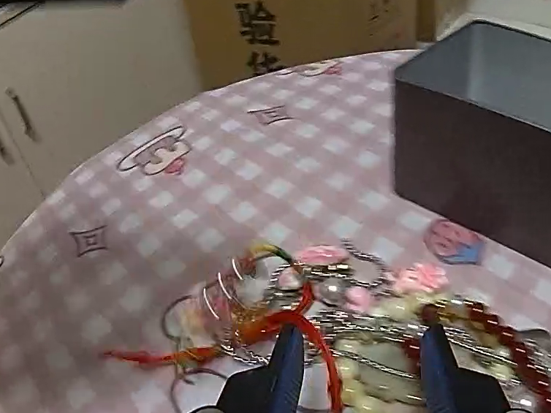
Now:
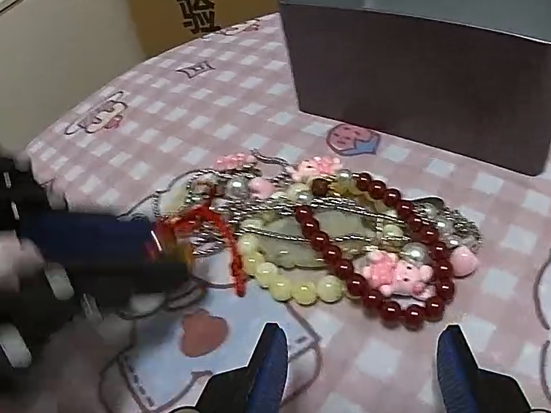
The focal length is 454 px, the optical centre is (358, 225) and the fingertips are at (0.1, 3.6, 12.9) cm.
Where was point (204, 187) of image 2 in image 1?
[291, 284]
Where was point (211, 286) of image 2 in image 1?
[300, 410]
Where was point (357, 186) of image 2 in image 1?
[470, 316]
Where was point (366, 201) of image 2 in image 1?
[477, 334]
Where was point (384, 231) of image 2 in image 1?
[494, 370]
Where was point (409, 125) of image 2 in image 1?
[516, 233]
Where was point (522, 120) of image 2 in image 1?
out of view
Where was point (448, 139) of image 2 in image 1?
out of view
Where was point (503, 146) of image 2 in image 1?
out of view
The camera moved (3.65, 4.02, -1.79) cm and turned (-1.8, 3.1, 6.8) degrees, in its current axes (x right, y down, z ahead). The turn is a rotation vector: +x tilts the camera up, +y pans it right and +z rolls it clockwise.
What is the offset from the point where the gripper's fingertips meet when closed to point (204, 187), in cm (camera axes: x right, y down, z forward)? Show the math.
Match in image 1: (291, 284)
Lens distortion: small
Corrected for the turn = (291, 284) rotated by (1.8, -3.1, -6.8) degrees = (273, 279)
Disparity in y = 279 - 187 = 92 px
Pixels from centre = 279 - 225 = 54 px
Depth = (focal length × move down - pixels from centre × move ahead) / disparity = (454 × 4.02 - 54 × (-1.79)) / 92 = (1825.08 - (-96.66)) / 92 = 1921.74 / 92 = 20.9 cm
Right of the camera ≈ -7.5 cm
Down from the camera ≈ -1.8 cm
From the fingertips = (right, down, depth) - fingertips = (-7.5, -1.8, 20.9) - (0.1, 3.6, 12.9) = (-7.6, -5.4, 8.0) cm
Between the fingers? no
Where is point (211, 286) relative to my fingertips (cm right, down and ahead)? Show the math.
Match in image 1: (300, 410)
Lens distortion: too large to triangulate
Estimated depth ≈ 17.1 cm
Right of the camera ≈ -5.8 cm
Down from the camera ≈ 2.4 cm
From the fingertips = (right, down, depth) - fingertips = (-5.8, 2.4, 17.1) - (0.1, 3.6, 12.9) = (-5.9, -1.2, 4.2) cm
Between the fingers? no
